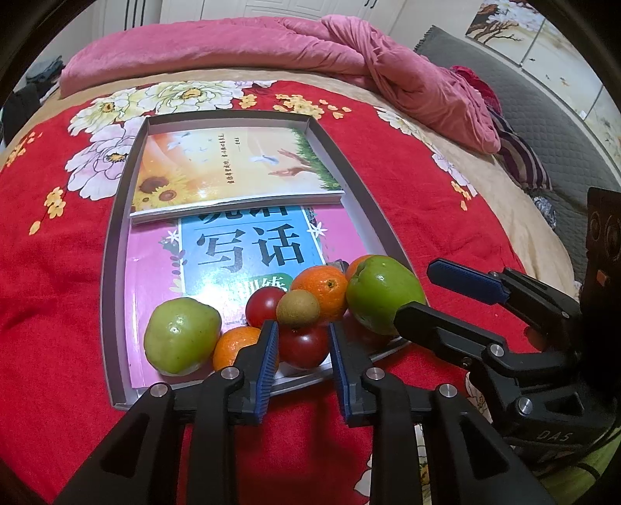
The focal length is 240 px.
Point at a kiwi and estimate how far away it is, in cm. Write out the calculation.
Position in the image: (298, 307)
Opposite edges: (276, 308), (320, 308)
Span in the image = 320 − 276 = 44 px
Actual span ≈ 2.4 cm
Distance = focal length × actual span ÷ span in the image = 240 × 2.4 ÷ 44 = 13.1 cm
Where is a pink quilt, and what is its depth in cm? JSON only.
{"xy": [412, 77], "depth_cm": 42.7}
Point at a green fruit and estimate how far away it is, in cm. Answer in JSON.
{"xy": [182, 333], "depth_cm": 10.8}
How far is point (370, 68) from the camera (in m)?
0.528
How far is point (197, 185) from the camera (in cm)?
19.4
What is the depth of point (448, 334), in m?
0.089
